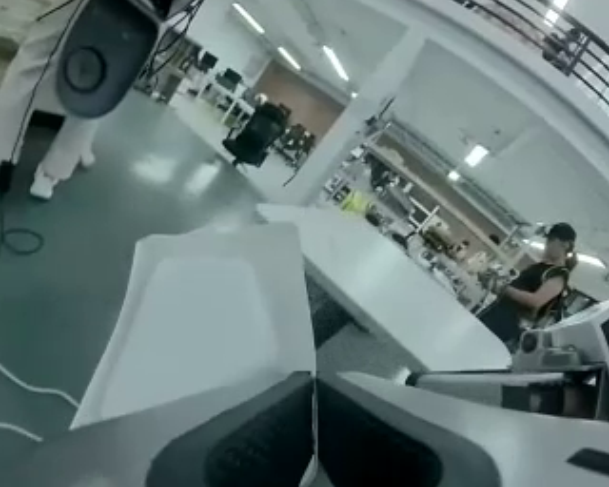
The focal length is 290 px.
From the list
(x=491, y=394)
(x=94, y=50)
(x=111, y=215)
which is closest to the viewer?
(x=491, y=394)

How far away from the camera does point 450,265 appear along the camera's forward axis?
2.700 meters

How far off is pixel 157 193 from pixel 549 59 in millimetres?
3861

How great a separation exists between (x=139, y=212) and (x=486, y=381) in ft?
5.501

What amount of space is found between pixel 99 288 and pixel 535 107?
339.2 cm

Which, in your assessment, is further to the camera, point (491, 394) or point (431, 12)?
point (431, 12)

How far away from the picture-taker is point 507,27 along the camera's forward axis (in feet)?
7.267

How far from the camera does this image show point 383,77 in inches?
99.15

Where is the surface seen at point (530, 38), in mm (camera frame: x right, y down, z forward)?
(2355, -2118, 2124)

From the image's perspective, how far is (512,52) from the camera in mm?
1973

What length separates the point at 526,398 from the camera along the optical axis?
14.8 centimetres

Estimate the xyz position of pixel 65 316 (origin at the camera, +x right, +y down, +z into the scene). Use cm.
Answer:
(-76.3, 24.1, 76.1)

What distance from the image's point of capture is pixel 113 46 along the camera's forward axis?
78.8cm

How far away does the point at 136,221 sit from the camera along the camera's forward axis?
1373 millimetres

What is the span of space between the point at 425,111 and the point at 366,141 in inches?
91.86

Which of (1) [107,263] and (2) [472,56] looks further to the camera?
(2) [472,56]

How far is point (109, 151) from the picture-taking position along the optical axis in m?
1.723

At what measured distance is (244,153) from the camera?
3510 millimetres

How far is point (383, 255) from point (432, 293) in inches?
6.73

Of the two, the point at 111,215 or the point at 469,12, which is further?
the point at 469,12

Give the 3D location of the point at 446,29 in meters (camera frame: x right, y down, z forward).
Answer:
(1.384, -2.085, 2.230)

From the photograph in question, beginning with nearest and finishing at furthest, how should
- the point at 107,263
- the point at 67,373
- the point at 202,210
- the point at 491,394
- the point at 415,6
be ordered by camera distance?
the point at 491,394 → the point at 67,373 → the point at 107,263 → the point at 202,210 → the point at 415,6

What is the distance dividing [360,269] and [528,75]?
117.82 inches
